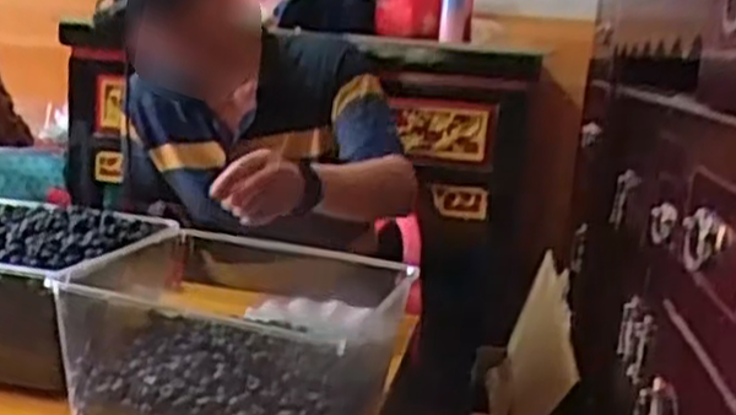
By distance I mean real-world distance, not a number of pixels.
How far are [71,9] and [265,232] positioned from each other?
1675 mm

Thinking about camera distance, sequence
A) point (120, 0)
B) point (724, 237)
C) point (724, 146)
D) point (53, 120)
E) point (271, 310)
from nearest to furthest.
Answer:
point (724, 237)
point (724, 146)
point (271, 310)
point (120, 0)
point (53, 120)

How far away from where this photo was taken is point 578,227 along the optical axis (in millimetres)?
1806

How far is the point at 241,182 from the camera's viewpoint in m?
1.176

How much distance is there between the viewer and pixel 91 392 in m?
0.858

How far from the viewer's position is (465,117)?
1940 millimetres

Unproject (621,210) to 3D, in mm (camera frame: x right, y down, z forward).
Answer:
(383, 6, 1466)

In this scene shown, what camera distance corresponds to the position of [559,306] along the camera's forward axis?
1.884m

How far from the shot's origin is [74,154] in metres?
2.124

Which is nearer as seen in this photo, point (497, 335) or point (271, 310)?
point (271, 310)

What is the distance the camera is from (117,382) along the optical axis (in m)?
0.859

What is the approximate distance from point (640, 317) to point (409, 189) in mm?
408

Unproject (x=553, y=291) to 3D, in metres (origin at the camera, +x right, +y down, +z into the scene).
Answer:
(0.364, 0.167, 1.878)

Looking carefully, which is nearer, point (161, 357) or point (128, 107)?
point (161, 357)

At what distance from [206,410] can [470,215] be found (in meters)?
1.216

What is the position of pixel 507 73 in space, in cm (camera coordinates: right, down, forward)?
(27.3, -26.4, 191.0)

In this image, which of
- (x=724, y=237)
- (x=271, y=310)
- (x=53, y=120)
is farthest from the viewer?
(x=53, y=120)

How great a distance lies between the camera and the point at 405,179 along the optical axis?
4.750 feet

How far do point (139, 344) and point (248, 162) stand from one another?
13.90 inches

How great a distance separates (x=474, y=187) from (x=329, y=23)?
0.476 m

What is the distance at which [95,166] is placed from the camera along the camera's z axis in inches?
80.64

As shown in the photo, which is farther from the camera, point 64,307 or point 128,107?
point 128,107

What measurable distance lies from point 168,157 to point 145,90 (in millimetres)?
164
